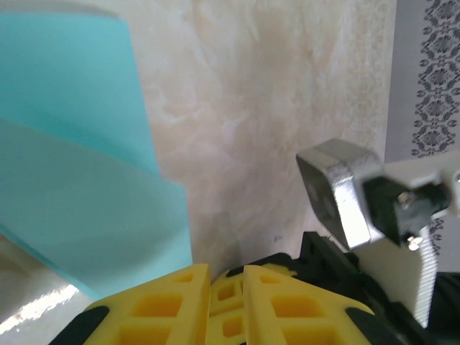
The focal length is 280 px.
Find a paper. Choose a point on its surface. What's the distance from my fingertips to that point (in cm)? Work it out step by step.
Where the fingertips would meet: at (227, 278), depth ≈ 9.4 cm
Paper: at (69, 83), depth ≈ 9.1 cm
Forward = object depth - fingertip depth = 9.1 - 9.4 = -0.3 cm
Right of the fingertips ≈ -5.2 cm
Down from the fingertips ≈ -6.4 cm
Straight-line distance = √(forward² + right² + down²) = √((-0.3)² + (-5.2)² + (-6.4)²) = 8.3 cm
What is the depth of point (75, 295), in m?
0.101
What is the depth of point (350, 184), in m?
0.098
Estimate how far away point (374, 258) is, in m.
0.131
